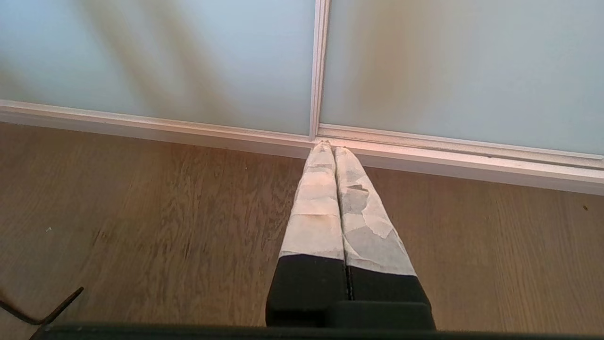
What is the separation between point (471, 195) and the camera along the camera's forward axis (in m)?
0.771

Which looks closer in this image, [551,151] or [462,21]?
[462,21]

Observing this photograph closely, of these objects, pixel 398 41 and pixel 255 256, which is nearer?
pixel 398 41

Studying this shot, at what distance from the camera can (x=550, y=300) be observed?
671mm

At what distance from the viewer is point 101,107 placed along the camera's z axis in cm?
75.1

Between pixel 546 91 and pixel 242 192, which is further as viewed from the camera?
pixel 242 192

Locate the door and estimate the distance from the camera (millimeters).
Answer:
(155, 52), 554 millimeters

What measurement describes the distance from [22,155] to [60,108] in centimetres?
16.4

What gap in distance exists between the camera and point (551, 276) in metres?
0.693

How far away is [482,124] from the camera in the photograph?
0.632m

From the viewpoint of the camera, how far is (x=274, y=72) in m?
0.571

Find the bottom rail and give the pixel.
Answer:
(453, 158)

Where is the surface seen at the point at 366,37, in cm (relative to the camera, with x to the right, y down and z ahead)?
(10.4, -22.3, 50.0)

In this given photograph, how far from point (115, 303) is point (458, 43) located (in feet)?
2.722

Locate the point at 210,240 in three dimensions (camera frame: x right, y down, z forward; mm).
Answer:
(-218, 160, 707)

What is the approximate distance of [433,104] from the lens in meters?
0.604

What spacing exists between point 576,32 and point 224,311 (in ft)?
2.584

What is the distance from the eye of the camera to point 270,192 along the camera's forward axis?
76.1 centimetres

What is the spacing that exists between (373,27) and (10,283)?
2.981 ft
